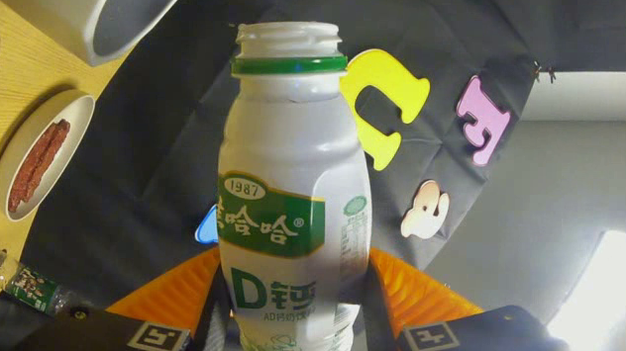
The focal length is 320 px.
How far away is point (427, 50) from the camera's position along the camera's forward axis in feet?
3.357

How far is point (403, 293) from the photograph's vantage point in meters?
0.108

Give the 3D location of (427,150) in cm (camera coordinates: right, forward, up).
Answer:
(42.4, 115.2, 9.3)

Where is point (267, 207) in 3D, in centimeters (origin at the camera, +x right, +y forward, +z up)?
(-1.3, 9.6, -1.1)

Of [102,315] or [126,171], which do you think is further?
[126,171]

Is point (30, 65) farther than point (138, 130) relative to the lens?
No

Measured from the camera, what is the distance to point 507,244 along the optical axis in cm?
182.3

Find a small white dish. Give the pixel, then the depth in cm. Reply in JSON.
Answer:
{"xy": [42, 155], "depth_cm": 27.7}

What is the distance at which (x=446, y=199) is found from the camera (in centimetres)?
127.9

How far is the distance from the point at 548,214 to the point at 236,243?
2326 millimetres

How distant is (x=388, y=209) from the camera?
1.132 m

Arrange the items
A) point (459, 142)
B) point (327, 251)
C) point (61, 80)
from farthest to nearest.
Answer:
point (459, 142), point (61, 80), point (327, 251)

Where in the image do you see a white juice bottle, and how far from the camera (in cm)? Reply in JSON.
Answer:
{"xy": [292, 197], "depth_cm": 9.4}

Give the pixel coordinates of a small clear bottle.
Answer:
(16, 278)

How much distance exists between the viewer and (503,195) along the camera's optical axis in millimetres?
2030

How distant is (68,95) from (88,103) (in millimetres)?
77

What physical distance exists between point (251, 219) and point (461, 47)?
1300mm

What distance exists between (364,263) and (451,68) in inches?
47.60

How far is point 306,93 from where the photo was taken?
0.092 metres

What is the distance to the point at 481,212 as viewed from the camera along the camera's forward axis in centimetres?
205.9
